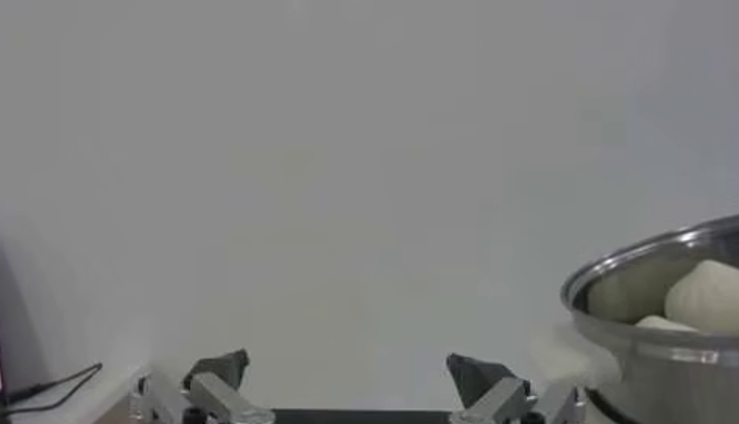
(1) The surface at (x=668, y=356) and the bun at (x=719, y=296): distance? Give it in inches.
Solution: 7.4
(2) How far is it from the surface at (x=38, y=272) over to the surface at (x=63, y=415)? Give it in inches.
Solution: 9.6
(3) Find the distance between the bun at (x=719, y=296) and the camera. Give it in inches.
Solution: 17.0
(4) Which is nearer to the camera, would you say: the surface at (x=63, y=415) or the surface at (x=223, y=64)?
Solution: surface at (x=63, y=415)
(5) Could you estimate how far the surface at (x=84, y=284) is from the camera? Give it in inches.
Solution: 26.7
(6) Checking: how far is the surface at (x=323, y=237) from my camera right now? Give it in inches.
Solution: 26.6
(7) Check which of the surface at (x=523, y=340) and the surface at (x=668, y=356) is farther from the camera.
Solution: surface at (x=523, y=340)
